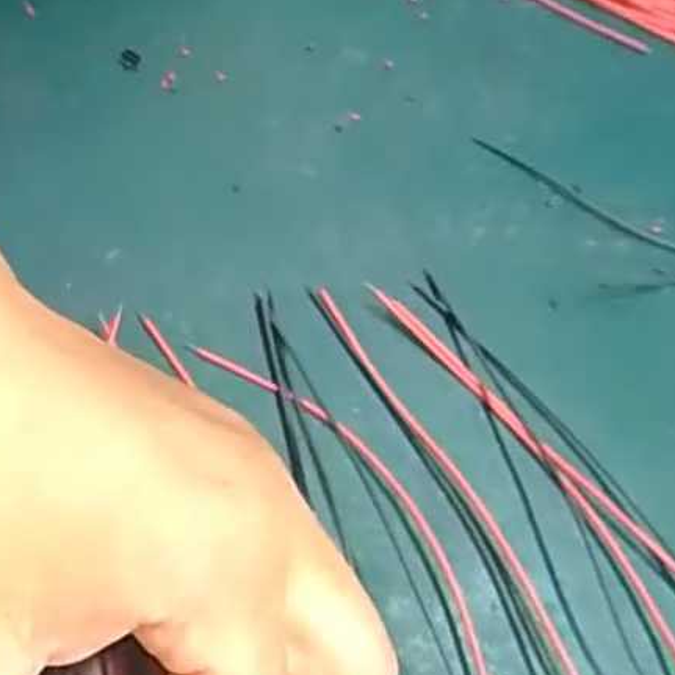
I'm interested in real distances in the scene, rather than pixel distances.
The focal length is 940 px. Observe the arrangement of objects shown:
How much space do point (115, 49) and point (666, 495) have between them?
0.207 m

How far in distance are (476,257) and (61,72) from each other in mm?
141

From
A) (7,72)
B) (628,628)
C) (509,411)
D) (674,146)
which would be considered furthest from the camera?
(674,146)

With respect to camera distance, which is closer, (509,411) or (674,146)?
(509,411)

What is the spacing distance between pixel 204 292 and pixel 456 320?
7.0 cm

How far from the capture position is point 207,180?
0.276 metres

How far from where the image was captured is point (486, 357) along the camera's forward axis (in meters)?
0.263

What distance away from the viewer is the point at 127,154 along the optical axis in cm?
27.7

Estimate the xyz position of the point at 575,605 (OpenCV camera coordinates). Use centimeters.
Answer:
(5.4, 6.2, 23.3)

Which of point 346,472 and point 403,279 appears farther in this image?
point 403,279

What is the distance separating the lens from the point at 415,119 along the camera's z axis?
305mm

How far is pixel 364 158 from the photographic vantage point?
29.4 cm

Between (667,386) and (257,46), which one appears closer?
(667,386)

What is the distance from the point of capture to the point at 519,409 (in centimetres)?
25.7

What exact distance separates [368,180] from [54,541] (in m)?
0.172

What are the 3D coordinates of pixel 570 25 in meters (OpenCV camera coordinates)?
(0.079, -0.108, 0.338)

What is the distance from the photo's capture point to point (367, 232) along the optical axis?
0.277 meters

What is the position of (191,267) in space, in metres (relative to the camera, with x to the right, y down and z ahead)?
(-0.041, -0.020, 0.261)

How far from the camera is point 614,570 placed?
23.9cm

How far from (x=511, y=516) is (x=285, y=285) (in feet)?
0.272

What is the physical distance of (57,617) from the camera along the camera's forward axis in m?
0.149

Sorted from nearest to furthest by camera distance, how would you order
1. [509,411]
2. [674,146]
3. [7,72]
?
[509,411]
[7,72]
[674,146]
